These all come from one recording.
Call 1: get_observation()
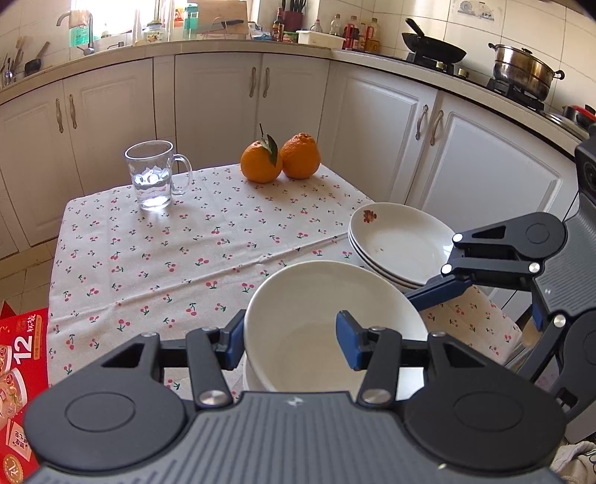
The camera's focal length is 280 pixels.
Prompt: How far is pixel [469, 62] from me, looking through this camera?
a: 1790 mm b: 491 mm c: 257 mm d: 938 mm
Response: d

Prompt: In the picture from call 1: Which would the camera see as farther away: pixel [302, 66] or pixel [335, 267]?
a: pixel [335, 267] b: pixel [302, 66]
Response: b

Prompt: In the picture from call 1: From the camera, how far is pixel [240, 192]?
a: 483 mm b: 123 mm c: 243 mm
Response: a

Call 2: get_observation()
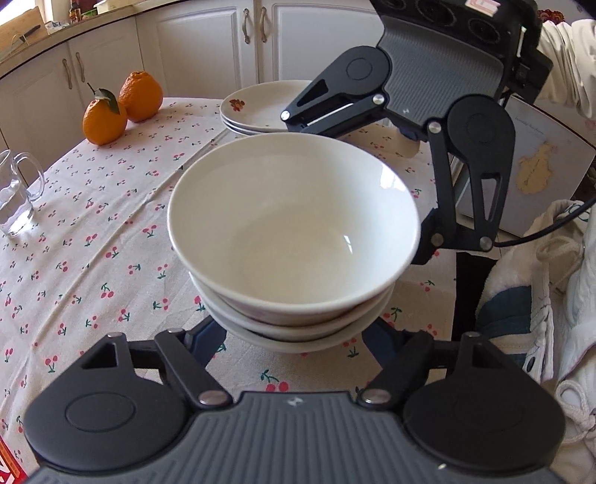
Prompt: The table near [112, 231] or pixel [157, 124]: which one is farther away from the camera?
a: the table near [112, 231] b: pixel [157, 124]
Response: b

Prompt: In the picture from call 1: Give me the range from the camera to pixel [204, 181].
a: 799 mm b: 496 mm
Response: b

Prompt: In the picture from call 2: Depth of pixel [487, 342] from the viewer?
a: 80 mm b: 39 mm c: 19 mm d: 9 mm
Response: a

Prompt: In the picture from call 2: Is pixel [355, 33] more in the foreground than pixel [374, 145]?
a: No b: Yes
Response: a

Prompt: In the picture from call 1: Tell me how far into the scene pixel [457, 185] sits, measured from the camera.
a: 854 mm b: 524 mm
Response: a

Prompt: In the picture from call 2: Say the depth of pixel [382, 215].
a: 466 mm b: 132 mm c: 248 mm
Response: b

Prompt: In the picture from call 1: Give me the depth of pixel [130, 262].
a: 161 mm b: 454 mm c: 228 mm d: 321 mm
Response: d

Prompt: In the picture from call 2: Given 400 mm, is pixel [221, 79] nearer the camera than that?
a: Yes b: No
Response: b

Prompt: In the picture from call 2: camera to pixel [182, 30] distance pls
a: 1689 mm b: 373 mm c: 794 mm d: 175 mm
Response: c

